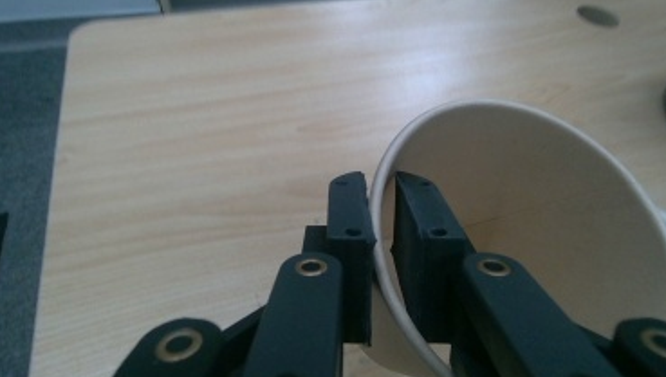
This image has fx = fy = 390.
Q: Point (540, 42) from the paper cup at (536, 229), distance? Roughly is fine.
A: about 32 cm
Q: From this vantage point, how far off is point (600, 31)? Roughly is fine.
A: about 42 cm
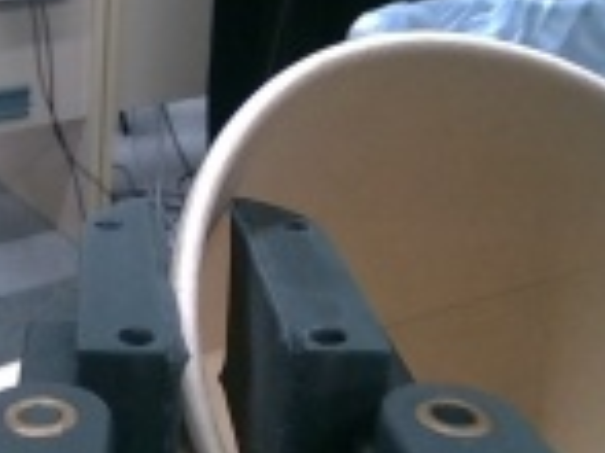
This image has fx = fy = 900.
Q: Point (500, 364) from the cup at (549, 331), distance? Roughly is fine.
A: about 1 cm
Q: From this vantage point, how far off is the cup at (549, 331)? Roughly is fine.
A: about 18 cm
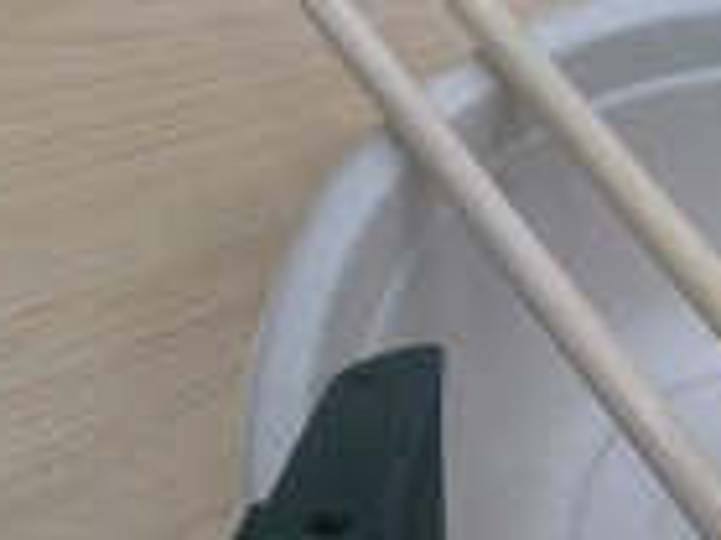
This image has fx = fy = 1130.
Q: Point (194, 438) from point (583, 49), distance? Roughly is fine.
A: about 8 cm
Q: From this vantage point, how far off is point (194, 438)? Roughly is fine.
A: about 17 cm
